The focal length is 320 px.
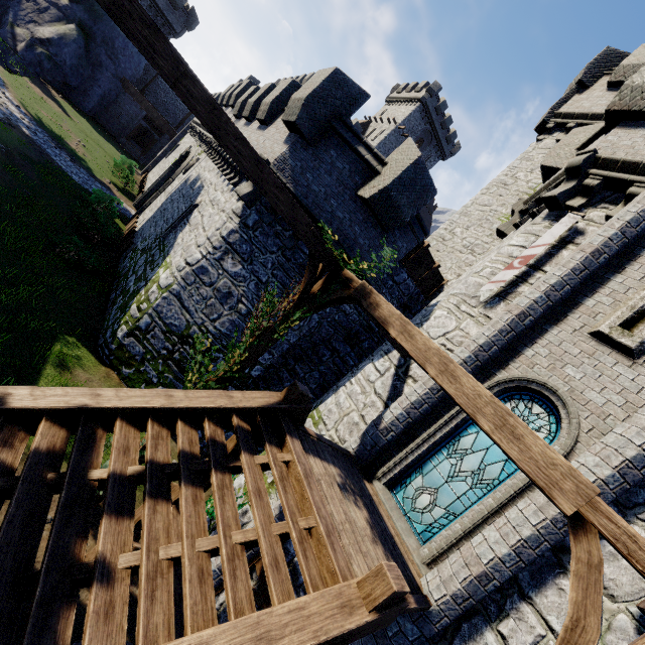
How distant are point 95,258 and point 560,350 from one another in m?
17.0

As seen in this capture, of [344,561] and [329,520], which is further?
[329,520]

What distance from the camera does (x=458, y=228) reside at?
48.9ft

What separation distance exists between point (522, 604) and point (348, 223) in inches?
350

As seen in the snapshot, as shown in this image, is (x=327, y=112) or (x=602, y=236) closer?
(x=602, y=236)

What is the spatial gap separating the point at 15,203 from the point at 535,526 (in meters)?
19.8

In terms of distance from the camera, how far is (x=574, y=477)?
274cm

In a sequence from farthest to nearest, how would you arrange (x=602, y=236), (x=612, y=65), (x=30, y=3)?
(x=30, y=3), (x=612, y=65), (x=602, y=236)

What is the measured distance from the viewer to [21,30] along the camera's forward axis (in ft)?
101

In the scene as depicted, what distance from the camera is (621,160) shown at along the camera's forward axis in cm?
761

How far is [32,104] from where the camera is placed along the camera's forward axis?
24141 millimetres

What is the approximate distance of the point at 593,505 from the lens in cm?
262

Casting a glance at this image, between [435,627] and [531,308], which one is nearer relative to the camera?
[435,627]

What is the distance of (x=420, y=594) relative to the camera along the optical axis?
204 inches

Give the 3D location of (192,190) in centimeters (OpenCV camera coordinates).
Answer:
(-656, -666, 1633)

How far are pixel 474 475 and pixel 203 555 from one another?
5284mm

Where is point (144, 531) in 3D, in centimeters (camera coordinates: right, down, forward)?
(-184, 216, 334)

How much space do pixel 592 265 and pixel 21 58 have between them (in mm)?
47435

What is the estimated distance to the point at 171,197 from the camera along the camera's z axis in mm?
18875

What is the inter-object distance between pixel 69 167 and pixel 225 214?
17.5 meters

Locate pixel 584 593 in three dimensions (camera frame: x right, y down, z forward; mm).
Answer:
(1978, 2047, 2439)

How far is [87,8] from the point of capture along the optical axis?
1316 inches

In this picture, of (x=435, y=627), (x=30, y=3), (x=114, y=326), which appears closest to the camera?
(x=435, y=627)
